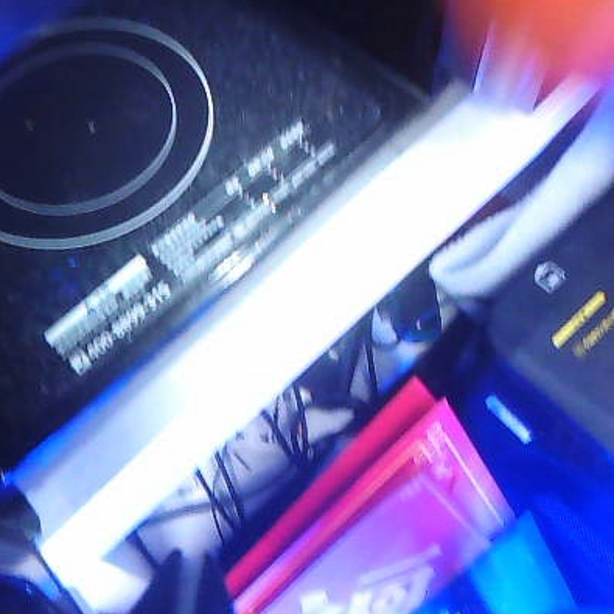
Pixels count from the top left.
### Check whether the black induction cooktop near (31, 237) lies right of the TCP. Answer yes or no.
no

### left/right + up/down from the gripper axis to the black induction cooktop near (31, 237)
4.5 in left; 3.2 in down

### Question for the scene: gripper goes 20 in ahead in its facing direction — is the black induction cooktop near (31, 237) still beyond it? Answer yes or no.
no

